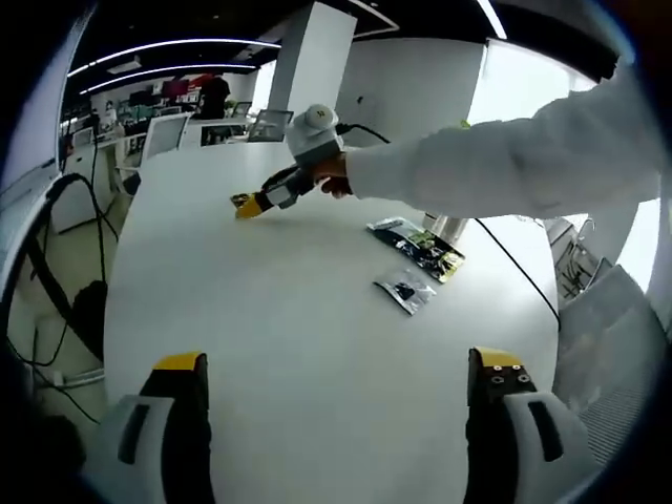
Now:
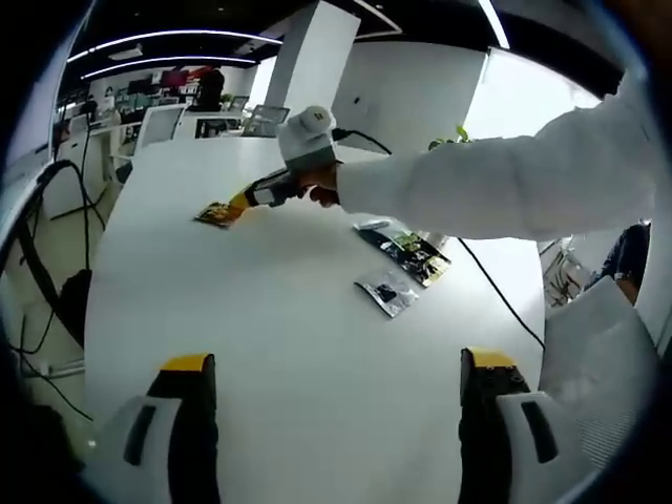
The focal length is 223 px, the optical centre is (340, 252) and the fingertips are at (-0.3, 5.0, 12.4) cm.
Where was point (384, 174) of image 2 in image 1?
[390, 158]
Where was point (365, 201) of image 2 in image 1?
[375, 184]
